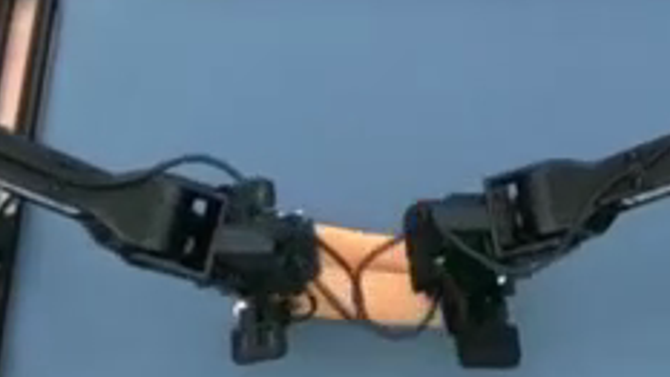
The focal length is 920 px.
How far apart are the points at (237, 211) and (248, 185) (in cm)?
2.9
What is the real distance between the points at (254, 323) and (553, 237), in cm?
30.3
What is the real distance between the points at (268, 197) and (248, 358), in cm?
15.9
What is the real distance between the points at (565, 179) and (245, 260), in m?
0.279
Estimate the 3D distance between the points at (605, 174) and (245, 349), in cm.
37.7
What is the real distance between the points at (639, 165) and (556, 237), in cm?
9.2
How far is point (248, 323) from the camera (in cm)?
88.0
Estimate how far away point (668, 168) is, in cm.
71.7
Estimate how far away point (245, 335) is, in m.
0.877
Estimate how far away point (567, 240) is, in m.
0.776
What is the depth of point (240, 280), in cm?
78.6
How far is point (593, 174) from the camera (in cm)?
76.3
